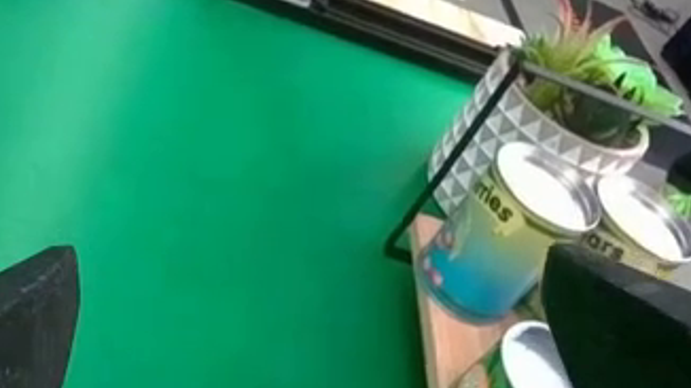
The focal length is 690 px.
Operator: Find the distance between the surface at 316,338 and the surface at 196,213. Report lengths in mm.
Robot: Approximately 120 mm.
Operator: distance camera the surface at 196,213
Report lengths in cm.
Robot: 47.7 cm, roughly.
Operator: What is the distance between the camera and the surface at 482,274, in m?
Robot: Maybe 0.433 m.
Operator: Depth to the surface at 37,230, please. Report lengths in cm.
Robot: Somewhere near 41.1 cm.
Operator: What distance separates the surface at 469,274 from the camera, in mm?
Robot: Around 438 mm.
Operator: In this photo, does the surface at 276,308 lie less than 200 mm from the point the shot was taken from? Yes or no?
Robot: no
